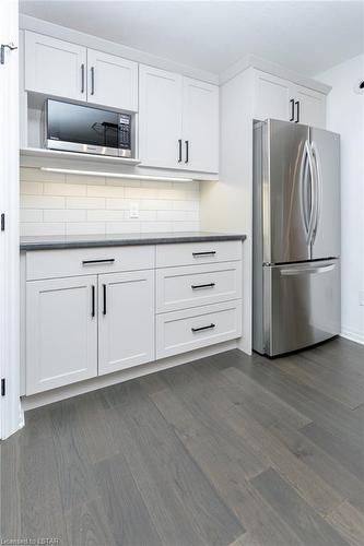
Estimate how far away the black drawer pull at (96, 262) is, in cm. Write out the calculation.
Endpoints: (81, 263), (114, 260)
Actual size ≈ 19.2 cm
Size in the image = √((114 − 81)² + (263 − 260)²) = 33 px
Focal length ≈ 300 px
Distance = focal length × actual size / size in the image = 300 × 19.2 / 33 = 174.5 cm
